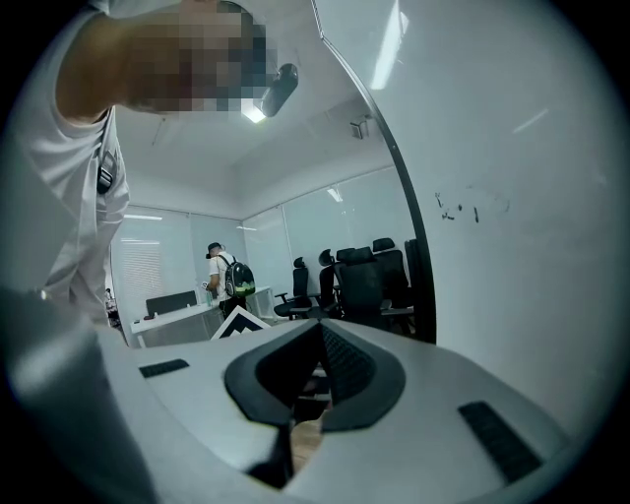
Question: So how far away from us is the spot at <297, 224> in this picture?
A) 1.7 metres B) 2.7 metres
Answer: B

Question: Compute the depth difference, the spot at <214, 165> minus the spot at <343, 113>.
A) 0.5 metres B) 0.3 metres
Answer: A

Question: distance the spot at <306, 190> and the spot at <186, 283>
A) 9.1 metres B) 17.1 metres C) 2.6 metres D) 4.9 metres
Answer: C

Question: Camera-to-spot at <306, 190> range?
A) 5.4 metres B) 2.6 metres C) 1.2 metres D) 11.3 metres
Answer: B

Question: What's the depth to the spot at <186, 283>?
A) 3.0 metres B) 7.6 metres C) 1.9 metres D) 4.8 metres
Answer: C

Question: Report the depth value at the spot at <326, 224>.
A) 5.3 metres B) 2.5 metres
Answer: B

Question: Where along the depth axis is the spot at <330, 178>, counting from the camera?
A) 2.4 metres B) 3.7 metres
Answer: A

